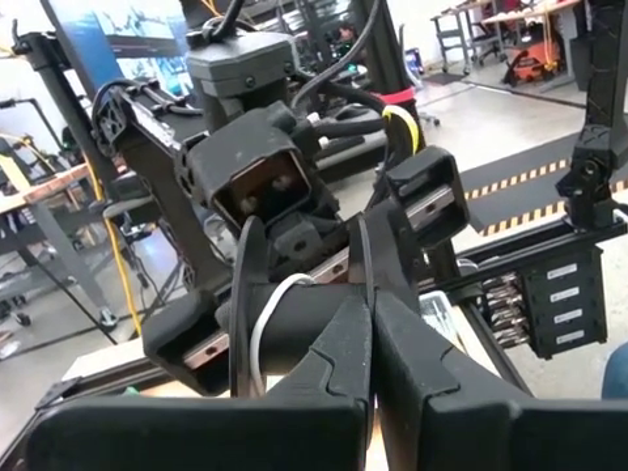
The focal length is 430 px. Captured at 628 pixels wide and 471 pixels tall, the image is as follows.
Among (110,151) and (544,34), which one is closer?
(110,151)

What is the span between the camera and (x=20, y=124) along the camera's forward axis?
370.1 cm

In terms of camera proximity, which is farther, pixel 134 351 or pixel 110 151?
pixel 134 351

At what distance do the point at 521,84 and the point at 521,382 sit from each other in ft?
15.695

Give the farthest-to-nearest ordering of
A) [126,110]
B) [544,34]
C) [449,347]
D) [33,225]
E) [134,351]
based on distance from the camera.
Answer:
1. [544,34]
2. [33,225]
3. [134,351]
4. [126,110]
5. [449,347]

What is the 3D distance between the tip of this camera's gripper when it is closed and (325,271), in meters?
0.115

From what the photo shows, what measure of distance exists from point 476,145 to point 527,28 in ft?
7.069

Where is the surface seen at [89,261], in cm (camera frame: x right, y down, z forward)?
(-156.5, 18.0, 302.4)

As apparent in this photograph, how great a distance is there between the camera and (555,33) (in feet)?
13.227

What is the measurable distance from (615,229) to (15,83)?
4.755 m

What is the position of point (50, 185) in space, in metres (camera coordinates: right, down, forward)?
(-1.605, -0.306, 2.647)

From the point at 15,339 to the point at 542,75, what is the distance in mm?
5292

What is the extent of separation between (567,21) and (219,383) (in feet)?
15.176

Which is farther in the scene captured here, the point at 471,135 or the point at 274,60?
the point at 471,135

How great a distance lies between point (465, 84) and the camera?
5.240 meters

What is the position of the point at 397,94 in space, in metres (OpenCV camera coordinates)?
(0.107, -0.181, 0.542)

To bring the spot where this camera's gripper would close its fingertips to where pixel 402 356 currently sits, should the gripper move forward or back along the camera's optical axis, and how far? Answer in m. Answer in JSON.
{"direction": "back", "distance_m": 0.039}

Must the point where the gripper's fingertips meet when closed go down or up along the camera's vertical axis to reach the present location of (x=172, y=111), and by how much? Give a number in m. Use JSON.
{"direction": "up", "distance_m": 0.137}

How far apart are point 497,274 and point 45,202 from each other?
112.80 inches

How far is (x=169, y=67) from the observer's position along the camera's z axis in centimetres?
117.3

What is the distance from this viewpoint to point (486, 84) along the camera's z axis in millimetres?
5006

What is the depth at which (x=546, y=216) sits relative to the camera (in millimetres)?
2047

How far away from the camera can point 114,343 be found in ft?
8.277

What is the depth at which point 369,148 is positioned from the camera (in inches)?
39.69

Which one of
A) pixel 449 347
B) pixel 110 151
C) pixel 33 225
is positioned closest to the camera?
pixel 449 347

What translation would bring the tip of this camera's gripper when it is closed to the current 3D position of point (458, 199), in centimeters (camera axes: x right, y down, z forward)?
(6.5, -4.0, 12.4)

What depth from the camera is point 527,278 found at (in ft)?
2.099
